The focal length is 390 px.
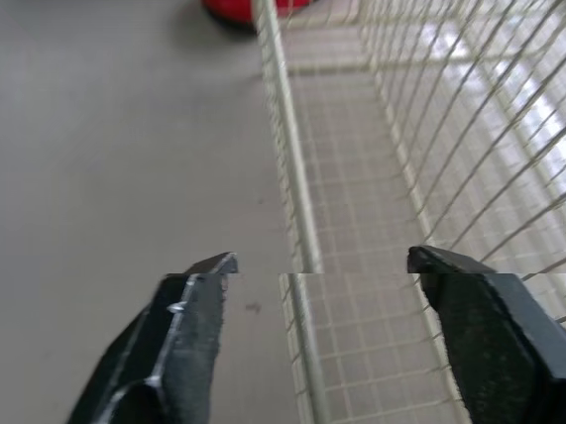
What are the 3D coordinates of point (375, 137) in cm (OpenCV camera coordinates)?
(5.8, -4.7, 24.5)

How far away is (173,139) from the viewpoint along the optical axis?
0.24 m

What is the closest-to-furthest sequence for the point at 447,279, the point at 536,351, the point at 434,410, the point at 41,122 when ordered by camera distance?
the point at 536,351 < the point at 447,279 < the point at 434,410 < the point at 41,122

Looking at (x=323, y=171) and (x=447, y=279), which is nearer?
(x=447, y=279)

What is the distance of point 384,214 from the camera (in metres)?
0.22

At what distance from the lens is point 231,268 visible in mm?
110

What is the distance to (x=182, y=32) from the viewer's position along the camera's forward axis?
28.7 cm

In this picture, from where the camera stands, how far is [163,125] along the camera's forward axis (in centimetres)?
24.8

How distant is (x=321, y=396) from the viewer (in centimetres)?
8.7

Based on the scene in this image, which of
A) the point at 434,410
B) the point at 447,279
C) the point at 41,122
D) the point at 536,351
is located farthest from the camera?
the point at 41,122

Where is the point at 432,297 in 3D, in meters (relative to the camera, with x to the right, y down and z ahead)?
(0.037, 0.021, 0.096)

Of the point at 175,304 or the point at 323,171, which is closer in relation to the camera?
the point at 175,304

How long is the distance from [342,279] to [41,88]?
0.23 metres

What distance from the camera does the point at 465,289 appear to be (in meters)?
0.08

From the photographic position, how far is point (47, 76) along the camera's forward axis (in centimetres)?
26.5

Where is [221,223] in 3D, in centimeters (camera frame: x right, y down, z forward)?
(-3.4, 0.6, 21.7)

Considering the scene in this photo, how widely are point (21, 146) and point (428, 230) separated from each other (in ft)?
0.81

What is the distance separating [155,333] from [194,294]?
0.041 ft

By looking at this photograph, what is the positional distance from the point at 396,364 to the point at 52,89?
0.27 metres

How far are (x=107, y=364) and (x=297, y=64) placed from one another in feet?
0.81

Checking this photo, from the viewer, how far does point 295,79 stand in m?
0.27

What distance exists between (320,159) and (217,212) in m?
0.07

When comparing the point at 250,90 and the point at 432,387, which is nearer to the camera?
the point at 432,387
